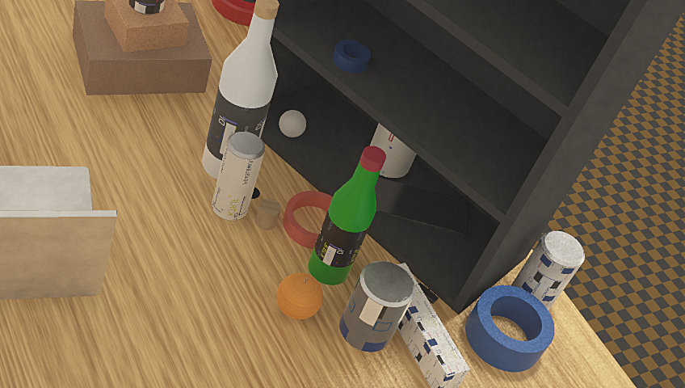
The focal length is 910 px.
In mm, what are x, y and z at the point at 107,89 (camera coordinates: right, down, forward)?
(-365, -162, 1415)

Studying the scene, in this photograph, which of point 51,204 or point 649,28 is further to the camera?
point 51,204

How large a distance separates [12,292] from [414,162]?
2.177 feet

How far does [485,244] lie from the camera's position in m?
1.399

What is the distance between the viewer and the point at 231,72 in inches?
48.66

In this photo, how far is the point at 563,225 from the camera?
2.710 m

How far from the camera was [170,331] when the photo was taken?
3.803 feet

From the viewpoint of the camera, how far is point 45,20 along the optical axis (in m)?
1.506

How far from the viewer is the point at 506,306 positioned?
131.0 cm

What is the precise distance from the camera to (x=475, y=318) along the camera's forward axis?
1.260 m

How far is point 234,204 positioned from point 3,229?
37.3cm

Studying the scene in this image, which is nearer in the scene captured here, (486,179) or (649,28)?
(649,28)

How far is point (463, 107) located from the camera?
130.6 centimetres

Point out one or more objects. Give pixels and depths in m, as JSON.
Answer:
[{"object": "ball", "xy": [292, 124], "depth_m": 1.417}, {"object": "bottle", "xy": [347, 221], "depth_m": 1.188}, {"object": "cylinder", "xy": [267, 214], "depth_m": 1.295}]

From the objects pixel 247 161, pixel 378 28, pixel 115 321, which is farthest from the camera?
pixel 378 28

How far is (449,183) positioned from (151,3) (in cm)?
54.2

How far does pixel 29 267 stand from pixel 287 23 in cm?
51.5

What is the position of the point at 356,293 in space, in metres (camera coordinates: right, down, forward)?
(0.018, 0.127, 1.170)
